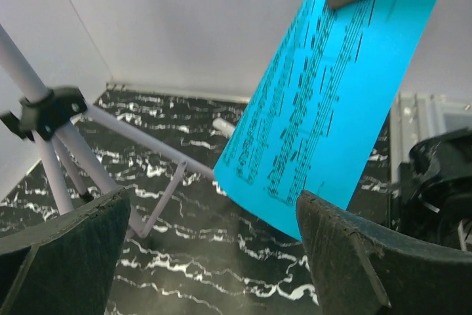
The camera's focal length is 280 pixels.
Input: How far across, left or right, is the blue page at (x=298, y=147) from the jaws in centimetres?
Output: Right 6.5 centimeters
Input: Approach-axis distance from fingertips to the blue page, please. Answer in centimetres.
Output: 6.4 centimeters
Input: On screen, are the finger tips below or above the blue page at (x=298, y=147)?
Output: Below
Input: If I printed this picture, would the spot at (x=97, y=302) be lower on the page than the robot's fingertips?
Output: Yes
